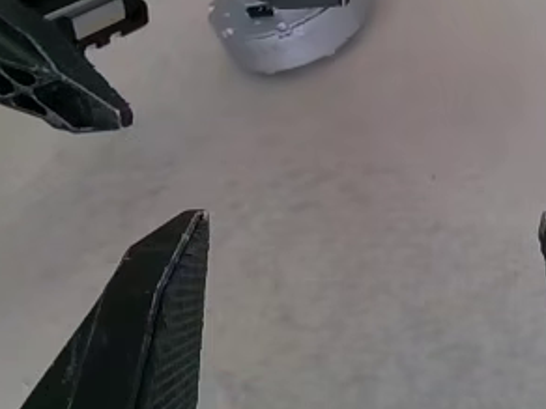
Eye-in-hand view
What's the camera's distance to the surface at x=455, y=333?
approx. 25.4 cm
What's the camera's distance to the surface at x=236, y=365?
approx. 27.9 cm
What's the camera's distance to the surface at x=393, y=223?
approx. 30.0 cm
What's the camera's distance to the surface at x=17, y=254?
approx. 38.2 cm
What's the camera's distance to the surface at x=47, y=378?
approx. 7.6 cm
What's the camera's distance to the surface at x=281, y=404?
approx. 26.0 cm
What is the true 3D distance from the surface at x=455, y=333 to the surface at x=416, y=163?
approx. 9.0 cm
How far away does the surface at x=416, y=163 sit from the point where this was shot?
approx. 32.0 cm
